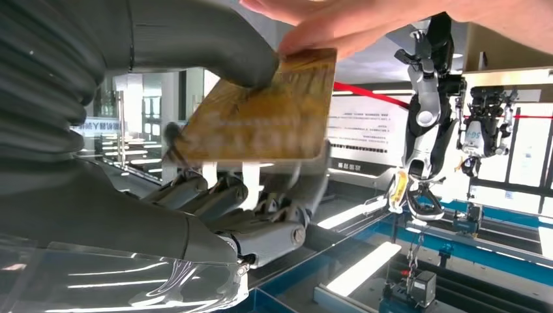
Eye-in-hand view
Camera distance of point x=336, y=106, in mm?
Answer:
The camera is 8688 millimeters from point x=336, y=106.
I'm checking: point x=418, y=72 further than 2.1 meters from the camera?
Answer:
no
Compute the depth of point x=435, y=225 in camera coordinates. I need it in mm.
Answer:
I'd say 4272 millimeters.
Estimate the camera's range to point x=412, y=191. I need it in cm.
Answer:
Roughly 189.7 centimeters from the viewpoint.
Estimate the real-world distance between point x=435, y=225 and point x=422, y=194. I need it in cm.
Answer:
Straight line: 285.9 centimeters.
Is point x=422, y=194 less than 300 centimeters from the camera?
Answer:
yes
